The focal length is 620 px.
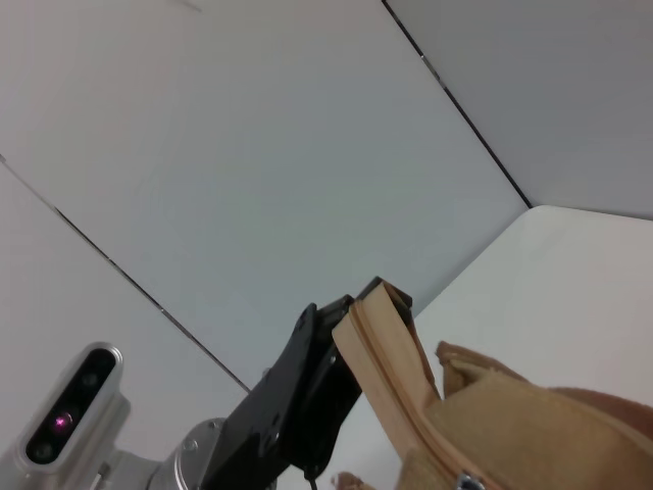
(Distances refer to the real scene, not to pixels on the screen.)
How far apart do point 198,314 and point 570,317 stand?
39.8 centimetres

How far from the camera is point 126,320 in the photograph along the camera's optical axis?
27.09 inches

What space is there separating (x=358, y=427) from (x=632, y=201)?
1.168 ft

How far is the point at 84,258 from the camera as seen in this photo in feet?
2.18

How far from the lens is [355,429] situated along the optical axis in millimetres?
655

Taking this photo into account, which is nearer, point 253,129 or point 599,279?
point 599,279

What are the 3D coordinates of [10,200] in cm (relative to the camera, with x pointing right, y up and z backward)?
(-32.7, 4.7, -63.3)

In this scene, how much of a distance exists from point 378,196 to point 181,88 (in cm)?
25.2

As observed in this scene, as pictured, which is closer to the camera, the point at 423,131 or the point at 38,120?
the point at 38,120

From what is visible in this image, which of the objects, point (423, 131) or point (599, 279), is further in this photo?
point (423, 131)

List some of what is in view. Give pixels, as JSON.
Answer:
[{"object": "tan strip", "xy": [393, 377]}]

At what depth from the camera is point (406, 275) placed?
76.4 cm

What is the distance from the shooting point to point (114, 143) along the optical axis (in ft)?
2.13

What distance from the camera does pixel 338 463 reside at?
0.63 m

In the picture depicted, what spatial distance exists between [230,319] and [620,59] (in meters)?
0.48

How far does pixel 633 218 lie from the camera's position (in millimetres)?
618

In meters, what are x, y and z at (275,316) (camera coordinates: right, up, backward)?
(-0.069, -0.084, -0.734)

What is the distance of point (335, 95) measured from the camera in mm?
703
